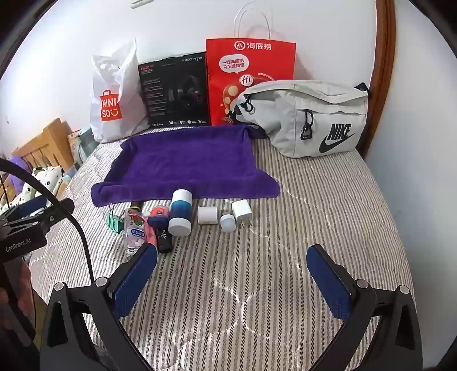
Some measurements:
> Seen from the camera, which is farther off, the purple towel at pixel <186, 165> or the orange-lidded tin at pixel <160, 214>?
The purple towel
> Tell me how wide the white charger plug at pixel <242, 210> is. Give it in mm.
Approximately 30 millimetres
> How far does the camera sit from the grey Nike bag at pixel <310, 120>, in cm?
Approximately 32.7 centimetres
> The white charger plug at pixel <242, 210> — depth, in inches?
Approximately 10.9 inches
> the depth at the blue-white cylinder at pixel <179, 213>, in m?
Approximately 0.266 metres
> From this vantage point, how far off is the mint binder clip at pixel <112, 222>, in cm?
Approximately 27.1 centimetres
